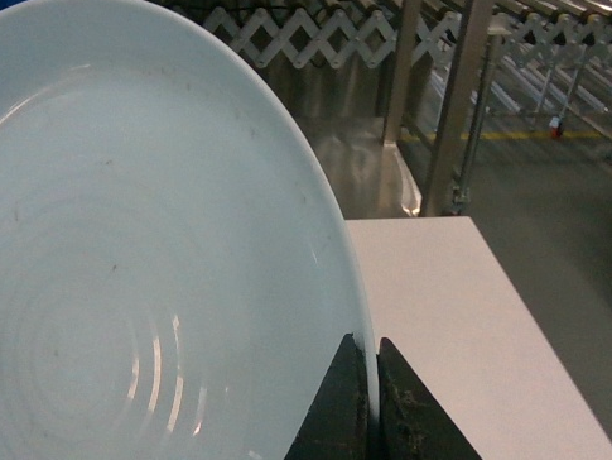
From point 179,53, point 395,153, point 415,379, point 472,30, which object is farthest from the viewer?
point 395,153

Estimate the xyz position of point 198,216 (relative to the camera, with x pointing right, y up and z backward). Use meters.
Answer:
(-0.026, 0.003, -0.125)

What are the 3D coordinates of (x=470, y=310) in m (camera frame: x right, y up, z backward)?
(0.177, -0.087, -0.541)

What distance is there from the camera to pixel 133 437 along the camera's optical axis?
125 mm

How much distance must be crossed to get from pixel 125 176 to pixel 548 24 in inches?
72.26

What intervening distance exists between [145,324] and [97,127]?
0.054 metres

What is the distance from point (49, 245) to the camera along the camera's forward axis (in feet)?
0.462

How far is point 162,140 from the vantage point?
129mm

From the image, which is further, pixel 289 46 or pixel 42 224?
pixel 289 46

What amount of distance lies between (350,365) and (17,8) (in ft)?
0.394

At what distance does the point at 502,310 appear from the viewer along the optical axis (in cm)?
54.2

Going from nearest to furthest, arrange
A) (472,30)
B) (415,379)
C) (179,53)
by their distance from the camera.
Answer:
(415,379)
(179,53)
(472,30)

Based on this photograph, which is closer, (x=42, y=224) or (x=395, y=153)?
(x=42, y=224)

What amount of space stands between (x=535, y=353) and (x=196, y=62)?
1.583 ft

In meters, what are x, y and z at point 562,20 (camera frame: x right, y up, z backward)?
(0.825, 0.674, -1.614)

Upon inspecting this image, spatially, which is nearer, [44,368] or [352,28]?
[44,368]

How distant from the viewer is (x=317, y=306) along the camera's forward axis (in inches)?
4.02

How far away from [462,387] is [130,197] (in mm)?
410

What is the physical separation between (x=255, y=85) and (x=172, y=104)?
0.036 meters

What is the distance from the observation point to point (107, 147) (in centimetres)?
13.6

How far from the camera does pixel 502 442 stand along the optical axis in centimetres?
41.8

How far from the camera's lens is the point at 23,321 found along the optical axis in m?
0.142

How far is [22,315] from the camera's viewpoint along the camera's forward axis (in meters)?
0.142
